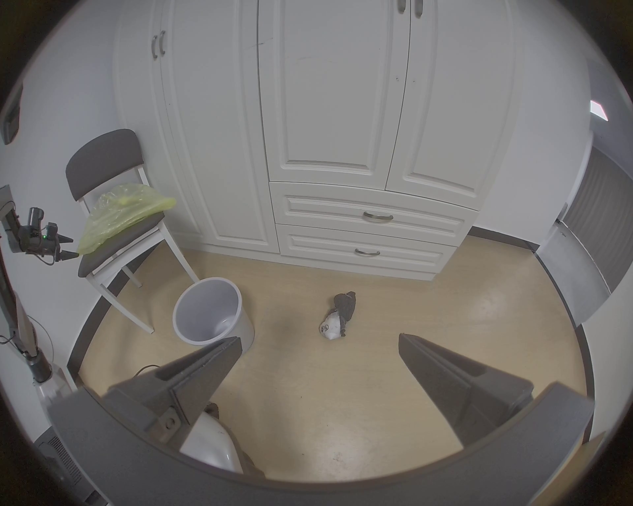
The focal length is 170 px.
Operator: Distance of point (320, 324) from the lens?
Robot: about 62.8 cm
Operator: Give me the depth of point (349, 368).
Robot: about 53.4 cm
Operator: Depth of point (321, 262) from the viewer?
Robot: about 83.4 cm
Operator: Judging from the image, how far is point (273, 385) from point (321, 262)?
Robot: about 56.4 cm
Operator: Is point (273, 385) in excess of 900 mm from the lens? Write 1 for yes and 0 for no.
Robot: 0
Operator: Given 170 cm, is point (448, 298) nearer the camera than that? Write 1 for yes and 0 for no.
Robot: 1
